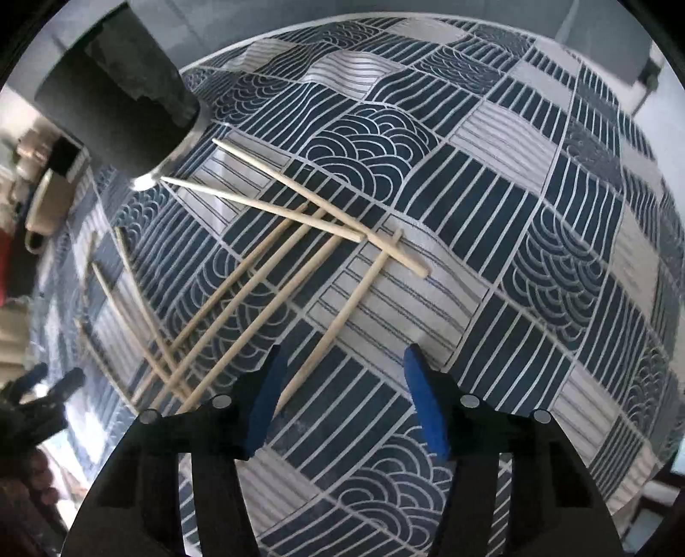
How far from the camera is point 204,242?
0.159 metres

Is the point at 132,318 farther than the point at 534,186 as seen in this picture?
Yes

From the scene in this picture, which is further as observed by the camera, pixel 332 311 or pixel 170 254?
pixel 170 254

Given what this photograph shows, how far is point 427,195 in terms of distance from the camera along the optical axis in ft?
0.465

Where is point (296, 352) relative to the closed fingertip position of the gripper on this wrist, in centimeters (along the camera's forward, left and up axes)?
(0.4, 2.4, 0.1)

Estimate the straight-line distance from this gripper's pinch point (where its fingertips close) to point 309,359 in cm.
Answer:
1.8

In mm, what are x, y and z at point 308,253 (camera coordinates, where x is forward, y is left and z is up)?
(145, 18, 17)

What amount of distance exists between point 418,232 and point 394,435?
0.108 m

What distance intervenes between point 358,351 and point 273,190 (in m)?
0.112

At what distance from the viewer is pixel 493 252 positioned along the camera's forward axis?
129 millimetres

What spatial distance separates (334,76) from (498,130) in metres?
0.145

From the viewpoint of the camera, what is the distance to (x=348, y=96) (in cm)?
17.0

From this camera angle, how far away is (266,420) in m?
0.084

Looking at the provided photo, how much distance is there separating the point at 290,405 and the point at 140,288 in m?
0.147

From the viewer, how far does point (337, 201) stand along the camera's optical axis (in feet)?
0.491

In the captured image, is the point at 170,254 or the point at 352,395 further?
the point at 170,254

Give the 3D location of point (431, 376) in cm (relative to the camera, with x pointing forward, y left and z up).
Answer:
(9.2, -3.4, -3.5)

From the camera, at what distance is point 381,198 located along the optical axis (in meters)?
0.146

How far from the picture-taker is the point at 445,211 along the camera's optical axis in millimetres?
138

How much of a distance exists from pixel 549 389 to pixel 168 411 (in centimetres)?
24.2

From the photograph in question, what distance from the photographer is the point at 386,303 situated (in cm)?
13.3

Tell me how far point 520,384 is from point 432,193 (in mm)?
120

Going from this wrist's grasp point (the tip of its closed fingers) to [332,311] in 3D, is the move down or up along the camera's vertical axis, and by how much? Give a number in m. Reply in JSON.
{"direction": "up", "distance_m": 0.023}

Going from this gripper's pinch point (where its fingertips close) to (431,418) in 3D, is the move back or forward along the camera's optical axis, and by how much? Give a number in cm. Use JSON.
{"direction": "back", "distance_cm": 5.1}

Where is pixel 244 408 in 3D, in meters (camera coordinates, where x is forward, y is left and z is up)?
(0.073, 0.031, -0.039)
